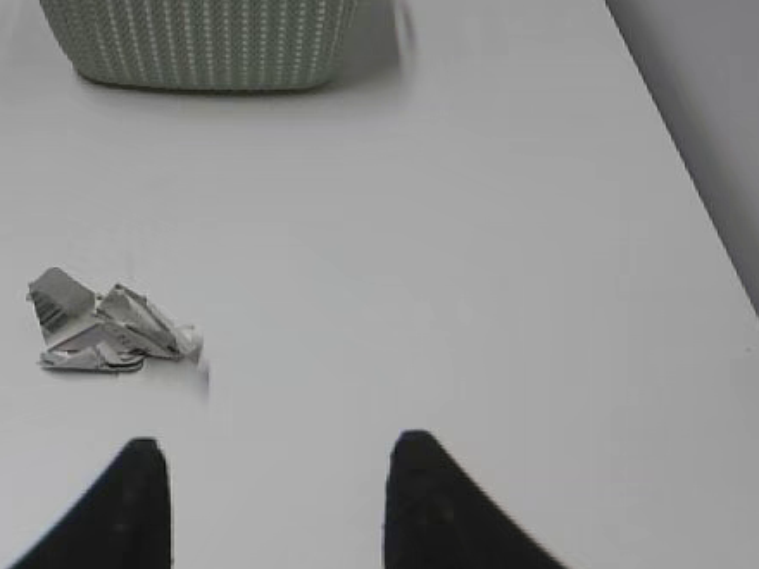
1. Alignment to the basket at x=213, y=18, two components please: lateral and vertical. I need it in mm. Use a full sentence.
The alignment correction needed for the basket at x=213, y=18 in the tool frame is 32 mm left and 34 mm up.
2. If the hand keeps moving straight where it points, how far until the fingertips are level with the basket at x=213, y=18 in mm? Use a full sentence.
Counting only the direction the gripper points, the basket at x=213, y=18 is ahead of the jaw tips by 400 mm.
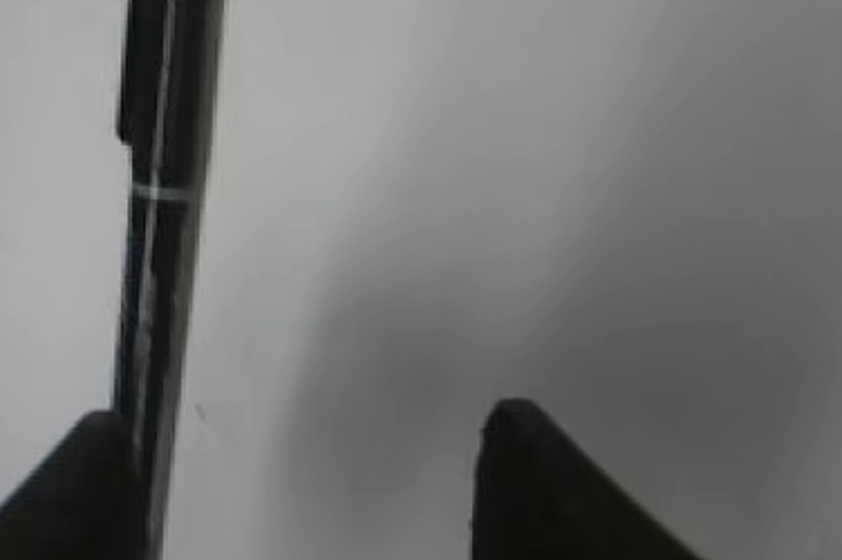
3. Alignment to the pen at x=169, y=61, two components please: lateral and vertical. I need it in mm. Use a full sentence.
The alignment correction needed for the pen at x=169, y=61 in the tool frame is 19 mm left and 35 mm up.
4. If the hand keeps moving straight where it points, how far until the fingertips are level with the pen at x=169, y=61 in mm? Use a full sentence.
Counting only the direction the gripper points, the pen at x=169, y=61 is ahead of the jaw tips by 57 mm.
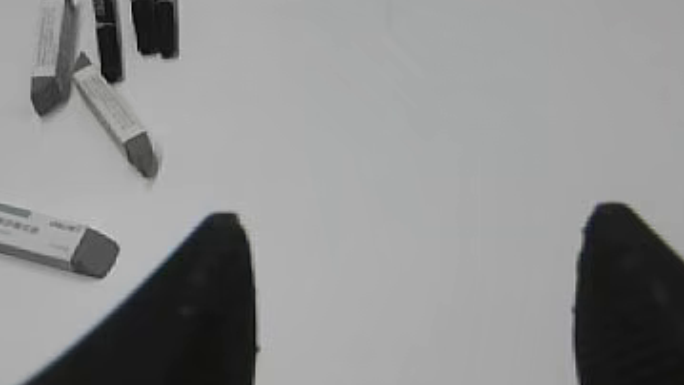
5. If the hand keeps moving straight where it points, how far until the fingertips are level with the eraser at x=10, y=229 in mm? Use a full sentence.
Counting only the direction the gripper points, the eraser at x=10, y=229 is ahead of the jaw tips by 202 mm.
